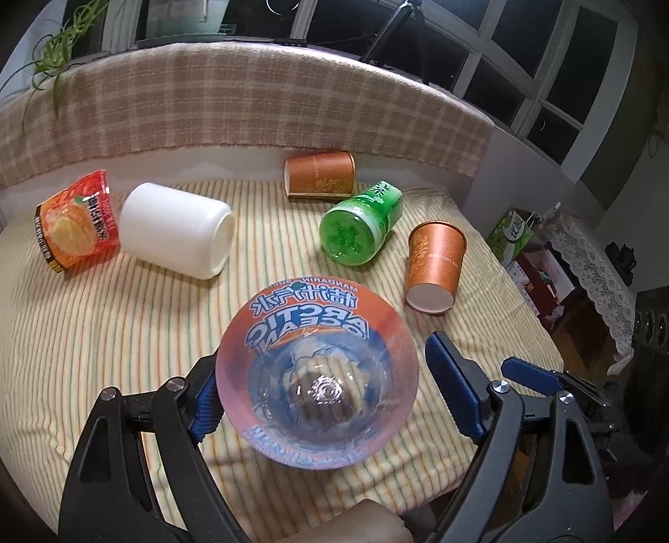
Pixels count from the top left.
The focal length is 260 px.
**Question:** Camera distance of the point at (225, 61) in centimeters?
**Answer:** Maybe 19.5 cm.

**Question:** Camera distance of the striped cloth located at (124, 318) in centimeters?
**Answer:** Maybe 17.2 cm.

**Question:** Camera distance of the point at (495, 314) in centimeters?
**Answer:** Maybe 29.9 cm.

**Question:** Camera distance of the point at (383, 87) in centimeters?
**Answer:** Maybe 28.0 cm.

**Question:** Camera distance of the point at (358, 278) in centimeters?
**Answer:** Maybe 27.8 cm.

